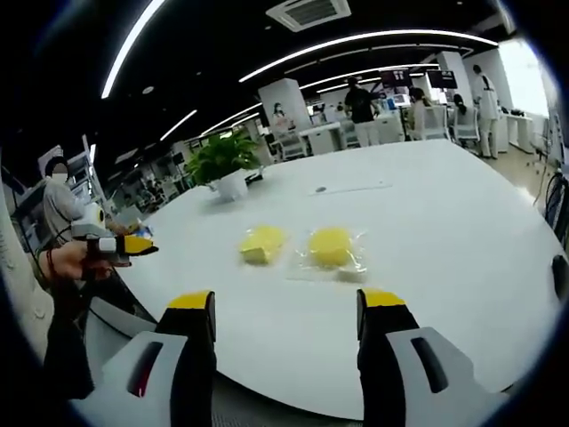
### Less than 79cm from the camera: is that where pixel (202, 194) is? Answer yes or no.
no

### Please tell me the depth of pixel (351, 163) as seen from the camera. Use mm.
approx. 825mm

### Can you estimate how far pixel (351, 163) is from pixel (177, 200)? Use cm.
approx. 159.2cm

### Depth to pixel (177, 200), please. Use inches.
approx. 64.0in

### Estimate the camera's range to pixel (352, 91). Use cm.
approx. 228.0cm

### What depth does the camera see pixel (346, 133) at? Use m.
approx. 2.998m

